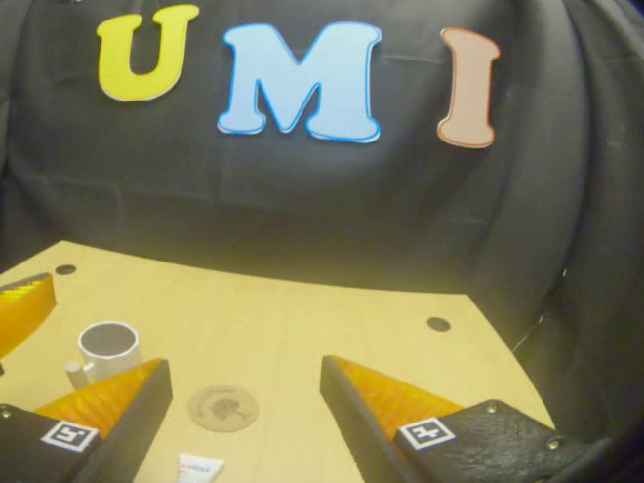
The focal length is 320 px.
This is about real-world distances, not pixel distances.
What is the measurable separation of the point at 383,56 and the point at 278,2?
0.289m

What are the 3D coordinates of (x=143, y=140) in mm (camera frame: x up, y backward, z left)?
(276, -626, 418)

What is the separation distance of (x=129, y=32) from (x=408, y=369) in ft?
3.450

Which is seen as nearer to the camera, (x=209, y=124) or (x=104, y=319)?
(x=104, y=319)

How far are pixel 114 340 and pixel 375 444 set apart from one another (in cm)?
34.6

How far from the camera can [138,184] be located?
2.168 ft

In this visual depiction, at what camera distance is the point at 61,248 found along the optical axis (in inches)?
24.28

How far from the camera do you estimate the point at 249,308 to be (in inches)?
22.27

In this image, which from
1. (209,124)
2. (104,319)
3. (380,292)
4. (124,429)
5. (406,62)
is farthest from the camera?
(380,292)

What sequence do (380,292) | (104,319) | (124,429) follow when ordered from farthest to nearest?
(380,292) > (104,319) > (124,429)

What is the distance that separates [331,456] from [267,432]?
83 millimetres

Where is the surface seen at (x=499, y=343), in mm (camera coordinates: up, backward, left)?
(-232, -529, -370)

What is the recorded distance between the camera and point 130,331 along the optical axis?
0.293 metres

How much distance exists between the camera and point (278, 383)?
0.392 m

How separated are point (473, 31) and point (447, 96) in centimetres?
22.8

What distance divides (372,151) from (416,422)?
58.5cm

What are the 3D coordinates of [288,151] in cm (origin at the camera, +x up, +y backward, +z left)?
(21.3, -63.0, 6.6)

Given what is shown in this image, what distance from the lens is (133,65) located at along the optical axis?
22.21 inches

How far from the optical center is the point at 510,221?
62.1 cm

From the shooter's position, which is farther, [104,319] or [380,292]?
[380,292]

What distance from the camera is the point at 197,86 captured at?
0.592 metres

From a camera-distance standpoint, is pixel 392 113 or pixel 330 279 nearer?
pixel 392 113

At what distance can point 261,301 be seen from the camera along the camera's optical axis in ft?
1.969
